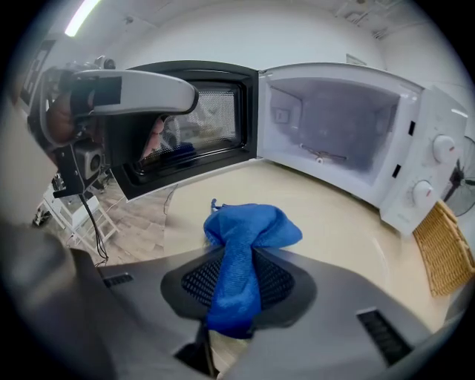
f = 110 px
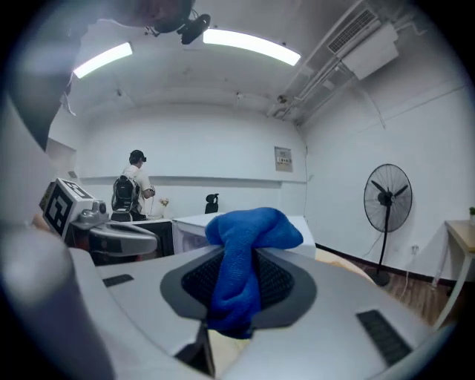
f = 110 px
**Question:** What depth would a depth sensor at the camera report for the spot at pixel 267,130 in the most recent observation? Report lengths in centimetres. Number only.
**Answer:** 226.0

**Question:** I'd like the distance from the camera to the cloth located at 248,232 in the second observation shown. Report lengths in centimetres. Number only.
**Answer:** 9.2

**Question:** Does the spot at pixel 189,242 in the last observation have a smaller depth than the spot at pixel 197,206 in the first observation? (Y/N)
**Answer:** N

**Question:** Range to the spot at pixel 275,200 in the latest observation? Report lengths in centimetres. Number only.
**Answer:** 224.5

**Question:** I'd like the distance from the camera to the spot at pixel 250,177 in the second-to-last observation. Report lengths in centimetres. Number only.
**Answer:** 26.6

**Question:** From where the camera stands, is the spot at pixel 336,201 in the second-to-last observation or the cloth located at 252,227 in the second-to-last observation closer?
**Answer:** cloth located at 252,227 in the second-to-last observation

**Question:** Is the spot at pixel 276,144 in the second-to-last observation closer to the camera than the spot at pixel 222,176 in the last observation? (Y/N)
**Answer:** Y

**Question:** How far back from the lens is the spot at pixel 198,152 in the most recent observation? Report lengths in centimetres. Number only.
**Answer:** 191.8

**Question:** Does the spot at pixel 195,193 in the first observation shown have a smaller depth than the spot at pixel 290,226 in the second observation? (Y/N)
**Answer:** N

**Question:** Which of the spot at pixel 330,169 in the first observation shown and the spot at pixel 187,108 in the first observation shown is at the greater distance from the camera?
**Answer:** spot at pixel 330,169 in the first observation shown

